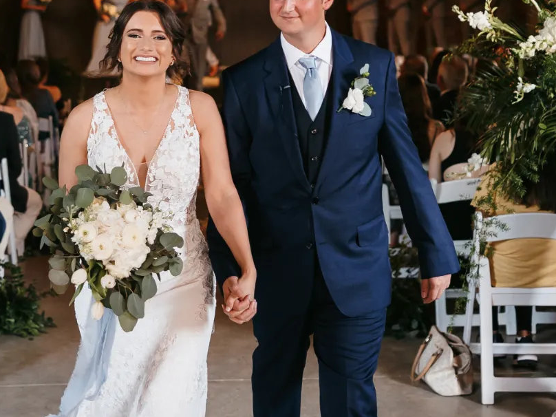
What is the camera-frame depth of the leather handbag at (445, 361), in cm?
480.9
